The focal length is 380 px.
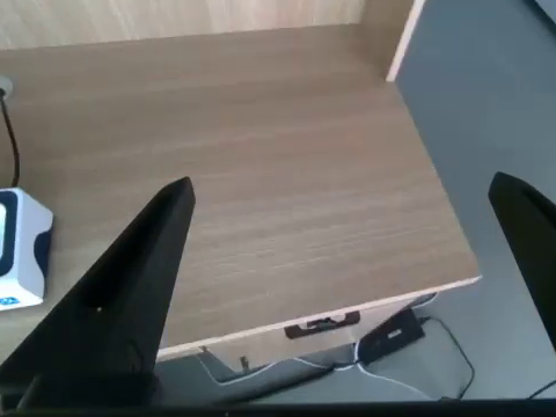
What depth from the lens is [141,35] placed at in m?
0.615

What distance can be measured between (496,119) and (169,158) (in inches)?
61.19

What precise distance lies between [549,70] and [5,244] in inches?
85.91

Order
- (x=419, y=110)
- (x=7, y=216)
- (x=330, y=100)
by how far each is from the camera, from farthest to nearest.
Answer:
1. (x=419, y=110)
2. (x=330, y=100)
3. (x=7, y=216)

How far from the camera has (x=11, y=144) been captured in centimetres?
51.6

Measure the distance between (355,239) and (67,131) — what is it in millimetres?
409

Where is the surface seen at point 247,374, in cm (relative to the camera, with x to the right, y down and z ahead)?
(-8.5, 47.6, 109.4)

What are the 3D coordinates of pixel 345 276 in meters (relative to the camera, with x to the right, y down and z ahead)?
(0.084, 0.083, 0.461)

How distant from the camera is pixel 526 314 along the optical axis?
1214 mm

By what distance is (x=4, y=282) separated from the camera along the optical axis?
38.2 cm

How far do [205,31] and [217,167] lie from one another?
26.5 centimetres

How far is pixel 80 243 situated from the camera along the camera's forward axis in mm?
460

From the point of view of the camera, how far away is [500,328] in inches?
46.79

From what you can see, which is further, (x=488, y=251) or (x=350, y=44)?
(x=488, y=251)

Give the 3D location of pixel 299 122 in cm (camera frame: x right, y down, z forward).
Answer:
(3.3, -13.0, 56.8)

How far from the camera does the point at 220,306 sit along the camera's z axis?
17.15 inches

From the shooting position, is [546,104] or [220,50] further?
[546,104]

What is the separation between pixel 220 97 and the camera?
0.575 m

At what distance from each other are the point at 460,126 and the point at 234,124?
1318 mm

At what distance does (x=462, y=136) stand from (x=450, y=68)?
375 millimetres

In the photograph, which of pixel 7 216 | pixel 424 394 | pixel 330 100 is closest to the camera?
pixel 7 216

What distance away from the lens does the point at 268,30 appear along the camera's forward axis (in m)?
0.643

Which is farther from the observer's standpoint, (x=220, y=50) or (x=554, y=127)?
(x=554, y=127)
